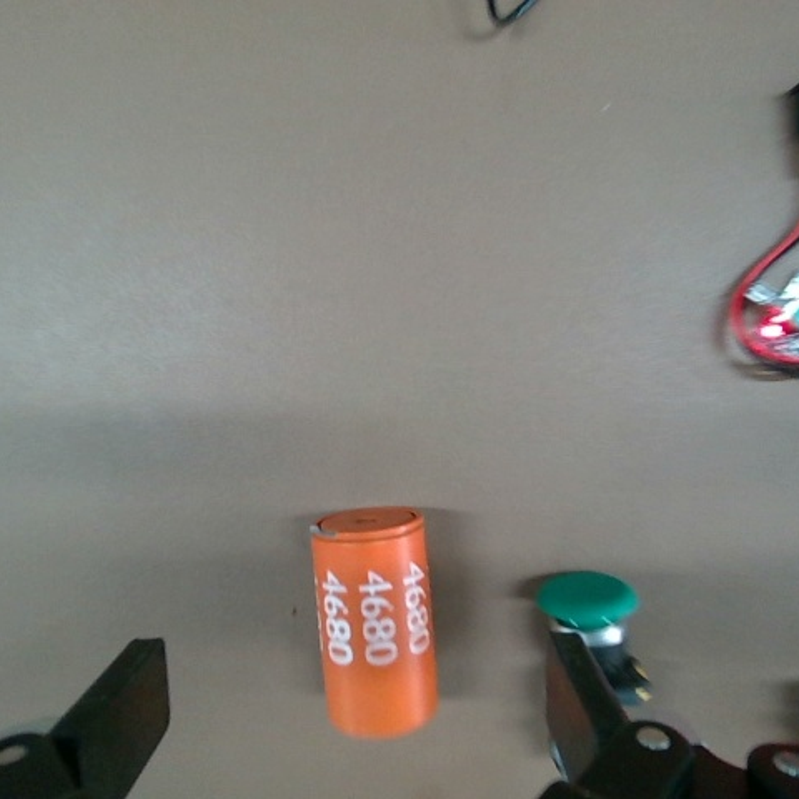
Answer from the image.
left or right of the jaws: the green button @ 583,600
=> Right
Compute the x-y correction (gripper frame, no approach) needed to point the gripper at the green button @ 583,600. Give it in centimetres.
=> Right: 8.1 centimetres; down: 2.1 centimetres
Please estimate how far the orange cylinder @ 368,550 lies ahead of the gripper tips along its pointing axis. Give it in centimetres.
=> 7.8 centimetres
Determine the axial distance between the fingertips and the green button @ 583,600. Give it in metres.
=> 0.086 metres
